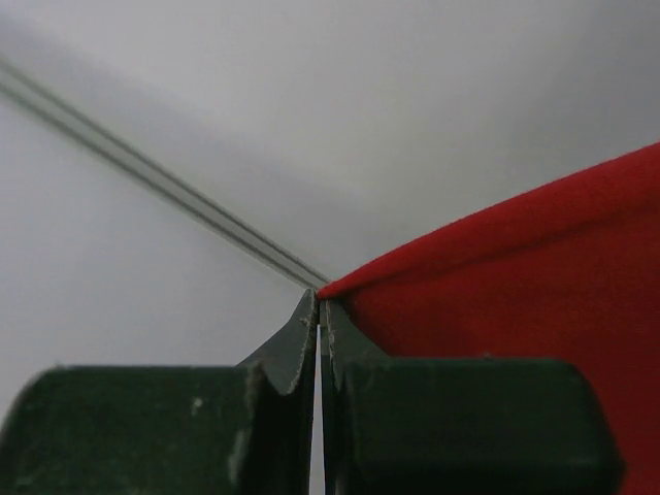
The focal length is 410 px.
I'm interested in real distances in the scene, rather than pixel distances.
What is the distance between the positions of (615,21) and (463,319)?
18.82 inches

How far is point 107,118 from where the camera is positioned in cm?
47.3

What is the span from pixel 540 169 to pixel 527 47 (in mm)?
191

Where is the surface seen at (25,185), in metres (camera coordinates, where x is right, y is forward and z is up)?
(-0.297, 0.389, 0.063)

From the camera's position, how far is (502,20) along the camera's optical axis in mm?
426

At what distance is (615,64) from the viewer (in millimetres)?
472

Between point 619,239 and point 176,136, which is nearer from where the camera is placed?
point 619,239

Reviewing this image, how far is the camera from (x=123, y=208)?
1.522 ft

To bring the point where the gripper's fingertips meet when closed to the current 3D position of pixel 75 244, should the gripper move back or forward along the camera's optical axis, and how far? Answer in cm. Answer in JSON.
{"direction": "forward", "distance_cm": 25.2}

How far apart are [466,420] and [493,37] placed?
504 mm

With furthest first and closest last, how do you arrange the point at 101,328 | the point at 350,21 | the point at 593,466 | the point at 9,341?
the point at 350,21 → the point at 101,328 → the point at 9,341 → the point at 593,466

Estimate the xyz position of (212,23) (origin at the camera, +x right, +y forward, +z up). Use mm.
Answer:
(-120, 409, 231)

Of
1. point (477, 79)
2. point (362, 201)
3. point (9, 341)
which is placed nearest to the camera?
point (9, 341)

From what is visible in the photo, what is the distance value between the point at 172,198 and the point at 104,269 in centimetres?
14.2

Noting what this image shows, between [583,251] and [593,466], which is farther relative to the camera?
[583,251]

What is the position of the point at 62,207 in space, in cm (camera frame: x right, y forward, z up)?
(-27.2, 40.7, 4.3)

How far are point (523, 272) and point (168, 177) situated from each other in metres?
0.48

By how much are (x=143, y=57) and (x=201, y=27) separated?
0.07 metres

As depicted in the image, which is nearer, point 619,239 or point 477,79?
point 619,239

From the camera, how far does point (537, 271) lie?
0.13 meters

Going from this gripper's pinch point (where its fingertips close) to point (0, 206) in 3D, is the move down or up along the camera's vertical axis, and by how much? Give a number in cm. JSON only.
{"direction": "up", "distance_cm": 5.7}

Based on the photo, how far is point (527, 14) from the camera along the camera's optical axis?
1.391 feet

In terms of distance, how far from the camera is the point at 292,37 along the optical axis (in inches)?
16.73

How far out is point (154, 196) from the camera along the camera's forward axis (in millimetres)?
510

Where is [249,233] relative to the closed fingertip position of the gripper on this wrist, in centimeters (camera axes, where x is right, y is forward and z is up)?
(-11.8, 45.3, 4.2)

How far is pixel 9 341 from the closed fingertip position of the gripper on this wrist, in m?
0.31

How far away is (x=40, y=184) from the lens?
1.317 feet
